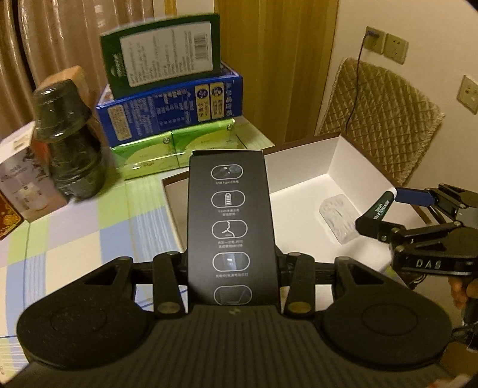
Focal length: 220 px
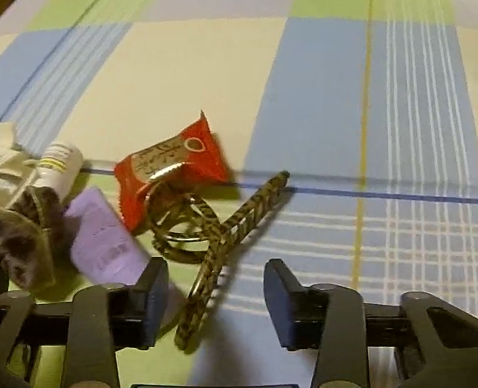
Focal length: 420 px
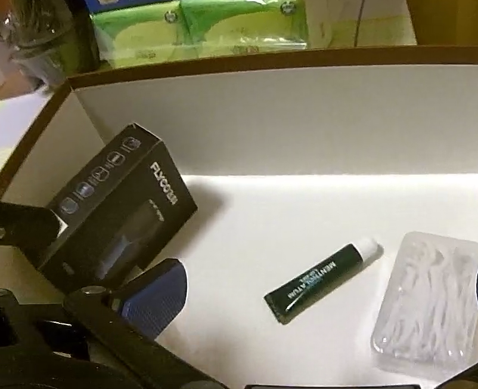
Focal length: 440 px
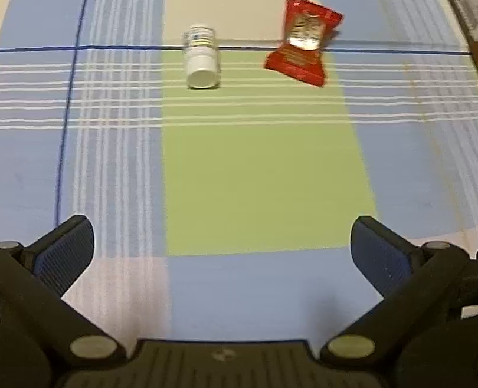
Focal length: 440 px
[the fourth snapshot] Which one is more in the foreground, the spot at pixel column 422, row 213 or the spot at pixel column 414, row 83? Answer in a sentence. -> The nearer one is the spot at pixel column 422, row 213.
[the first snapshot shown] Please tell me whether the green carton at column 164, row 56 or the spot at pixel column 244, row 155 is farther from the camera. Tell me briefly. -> Probably the green carton at column 164, row 56.
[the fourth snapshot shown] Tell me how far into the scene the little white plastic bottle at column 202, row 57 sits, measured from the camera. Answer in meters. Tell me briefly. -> Roughly 0.309 m.
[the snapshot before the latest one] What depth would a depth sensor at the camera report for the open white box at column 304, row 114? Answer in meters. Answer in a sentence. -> The depth is 0.298 m.
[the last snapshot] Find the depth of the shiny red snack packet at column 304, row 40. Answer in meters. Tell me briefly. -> 0.327 m from the camera.
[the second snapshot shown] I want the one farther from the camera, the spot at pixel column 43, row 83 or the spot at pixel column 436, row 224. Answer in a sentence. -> The spot at pixel column 43, row 83 sits farther back.
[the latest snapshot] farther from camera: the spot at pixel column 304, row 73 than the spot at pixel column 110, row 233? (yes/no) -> yes
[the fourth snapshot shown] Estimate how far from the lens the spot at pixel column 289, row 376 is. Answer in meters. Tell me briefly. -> Close to 0.061 m.
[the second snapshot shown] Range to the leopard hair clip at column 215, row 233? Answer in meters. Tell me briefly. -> Somewhere near 0.215 m.
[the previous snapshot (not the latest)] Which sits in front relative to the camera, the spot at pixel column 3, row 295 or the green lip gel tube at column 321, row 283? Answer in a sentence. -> That would be the spot at pixel column 3, row 295.
